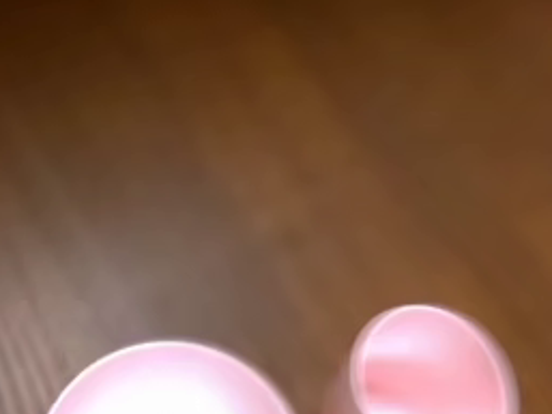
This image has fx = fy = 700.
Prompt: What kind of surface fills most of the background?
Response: Brown, wood-like surface

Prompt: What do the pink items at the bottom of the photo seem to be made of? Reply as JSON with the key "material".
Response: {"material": "plastic"}

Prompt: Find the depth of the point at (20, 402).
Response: approximately 33.6cm

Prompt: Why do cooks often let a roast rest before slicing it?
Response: Resting helps the meat hold on to its juices when it is cut.

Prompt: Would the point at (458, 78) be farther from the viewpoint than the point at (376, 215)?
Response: yes

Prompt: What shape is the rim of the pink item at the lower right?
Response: Its rim is round.

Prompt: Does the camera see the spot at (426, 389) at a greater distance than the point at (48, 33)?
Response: no

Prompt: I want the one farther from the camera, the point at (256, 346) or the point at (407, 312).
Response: the point at (256, 346)

